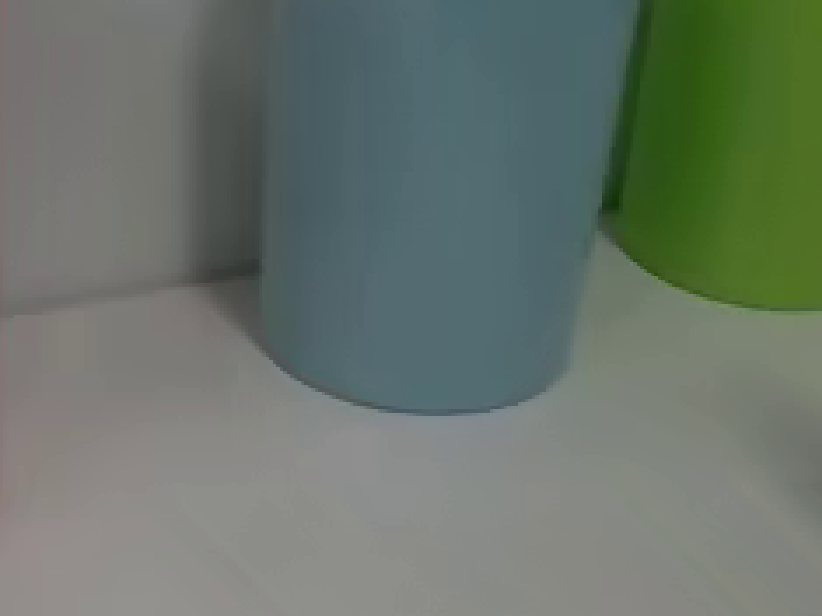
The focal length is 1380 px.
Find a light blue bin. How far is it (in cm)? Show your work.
Pixel: (442, 85)
Endpoints: (269, 96), (607, 152)
Size in pixels = √((607 - 269)² + (152 - 96)²) = 343 px
True size ≈ 13.5 cm
Depth = focal length · true size / size in pixels = 1380 · 13.5 / 343 = 54.3 cm
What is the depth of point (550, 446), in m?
0.568
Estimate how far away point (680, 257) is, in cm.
72.3
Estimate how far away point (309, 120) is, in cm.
52.5
